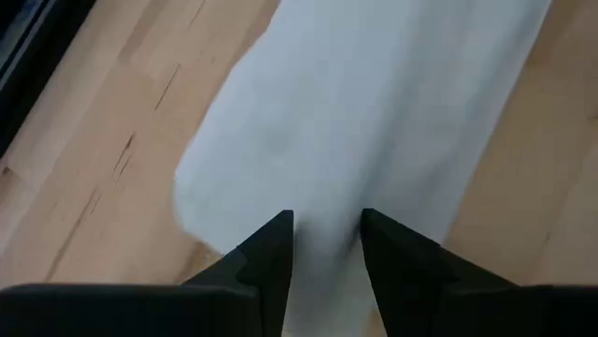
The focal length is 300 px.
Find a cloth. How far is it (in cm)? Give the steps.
Position in the image: (353, 112)
Endpoints: (230, 72), (464, 189)
Span in the image = √((464 - 230)² + (189 - 72)²) = 262 px
True span ≈ 13.6 cm
Distance from the camera = focal length × true span / span in the image = 300 × 13.6 / 262 = 15.6 cm
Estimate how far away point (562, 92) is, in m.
0.124
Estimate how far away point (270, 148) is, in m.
0.161
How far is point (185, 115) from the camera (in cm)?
17.8
